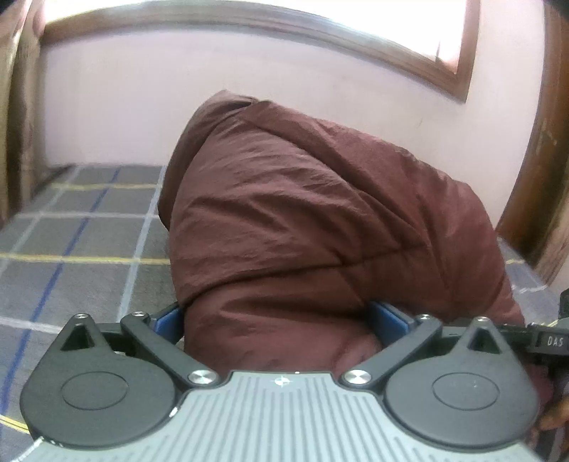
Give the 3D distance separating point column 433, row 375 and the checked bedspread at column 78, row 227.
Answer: Around 44.8 cm.
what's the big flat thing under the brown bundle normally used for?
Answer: covering a bed
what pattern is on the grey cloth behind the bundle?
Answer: a check of white, yellow and blue lines
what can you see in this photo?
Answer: a puffy brown bundle held by a gripper, a checked bedspread, a pale wall and some wood trim.
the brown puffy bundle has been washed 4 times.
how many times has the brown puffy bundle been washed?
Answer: it's been washed 4 times.
